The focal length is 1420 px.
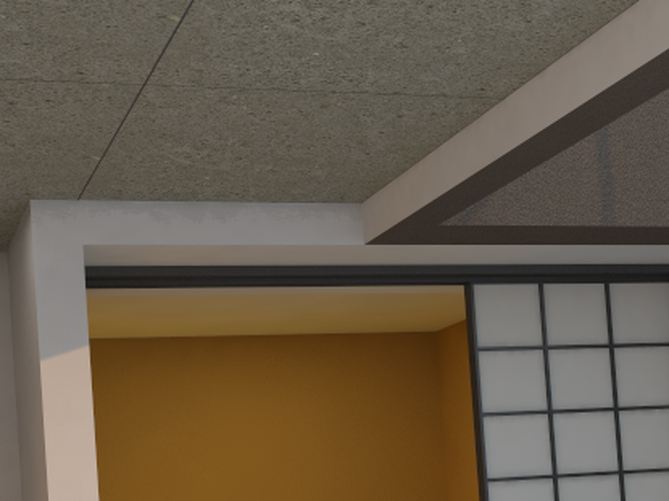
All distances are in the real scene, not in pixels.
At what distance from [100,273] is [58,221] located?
16.4 inches

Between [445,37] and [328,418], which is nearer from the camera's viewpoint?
[445,37]

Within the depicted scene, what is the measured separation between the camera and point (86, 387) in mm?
4663

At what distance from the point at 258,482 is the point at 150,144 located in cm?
414

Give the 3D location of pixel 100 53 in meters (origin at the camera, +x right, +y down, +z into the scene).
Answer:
(-0.54, -0.45, 3.43)

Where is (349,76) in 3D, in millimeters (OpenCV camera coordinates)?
(38, -432, 3713)

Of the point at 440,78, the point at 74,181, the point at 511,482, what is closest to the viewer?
the point at 440,78

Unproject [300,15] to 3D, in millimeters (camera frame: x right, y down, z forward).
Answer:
(-74, -511, 3273)

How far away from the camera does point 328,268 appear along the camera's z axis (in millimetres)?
5398

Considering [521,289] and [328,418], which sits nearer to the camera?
[521,289]

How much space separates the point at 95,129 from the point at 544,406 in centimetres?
243

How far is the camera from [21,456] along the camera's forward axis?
5260mm

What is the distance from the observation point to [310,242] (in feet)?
16.4

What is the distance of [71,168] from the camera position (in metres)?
4.39

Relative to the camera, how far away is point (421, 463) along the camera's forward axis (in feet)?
27.3

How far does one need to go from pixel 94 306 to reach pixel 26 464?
1840 millimetres

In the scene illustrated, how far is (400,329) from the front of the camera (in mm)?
8353

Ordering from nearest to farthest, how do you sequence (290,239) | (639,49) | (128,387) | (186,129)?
(639,49) → (186,129) → (290,239) → (128,387)

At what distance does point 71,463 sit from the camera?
4594 millimetres

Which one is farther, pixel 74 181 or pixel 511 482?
pixel 511 482

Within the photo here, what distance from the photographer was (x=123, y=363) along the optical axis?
7913 mm

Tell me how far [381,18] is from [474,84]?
59 cm

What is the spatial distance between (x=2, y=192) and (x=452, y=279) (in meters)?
1.85
